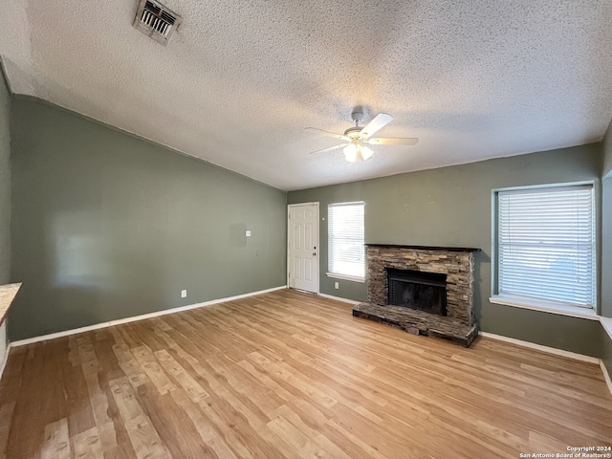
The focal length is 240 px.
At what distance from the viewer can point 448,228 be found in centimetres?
369

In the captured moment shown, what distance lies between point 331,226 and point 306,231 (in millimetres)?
692

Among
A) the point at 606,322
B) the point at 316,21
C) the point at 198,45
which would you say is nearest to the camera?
the point at 316,21

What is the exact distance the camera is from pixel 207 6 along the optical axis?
1604 millimetres

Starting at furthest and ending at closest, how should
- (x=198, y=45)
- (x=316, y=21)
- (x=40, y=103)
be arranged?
(x=40, y=103)
(x=198, y=45)
(x=316, y=21)

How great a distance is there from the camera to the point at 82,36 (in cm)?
203

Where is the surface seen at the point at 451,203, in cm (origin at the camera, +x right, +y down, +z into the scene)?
(220, -40, 366)

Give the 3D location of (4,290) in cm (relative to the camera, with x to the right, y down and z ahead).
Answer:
(-258, 52, 207)

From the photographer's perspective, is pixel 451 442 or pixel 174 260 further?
pixel 174 260

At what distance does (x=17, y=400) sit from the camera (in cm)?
204

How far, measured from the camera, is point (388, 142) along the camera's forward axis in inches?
92.2

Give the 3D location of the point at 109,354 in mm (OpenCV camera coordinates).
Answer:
(-2293, 1456, 2826)

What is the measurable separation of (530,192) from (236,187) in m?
4.85

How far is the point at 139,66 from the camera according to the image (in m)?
2.28

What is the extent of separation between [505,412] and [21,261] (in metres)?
5.38

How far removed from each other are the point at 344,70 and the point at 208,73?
4.11 feet

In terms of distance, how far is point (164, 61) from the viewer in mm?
2176

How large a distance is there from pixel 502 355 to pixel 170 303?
487 cm

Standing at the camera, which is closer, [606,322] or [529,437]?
[529,437]

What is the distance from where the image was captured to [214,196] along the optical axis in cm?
482

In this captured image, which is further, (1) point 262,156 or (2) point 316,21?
(1) point 262,156

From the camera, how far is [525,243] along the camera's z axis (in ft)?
10.5

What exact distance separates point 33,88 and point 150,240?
230 centimetres
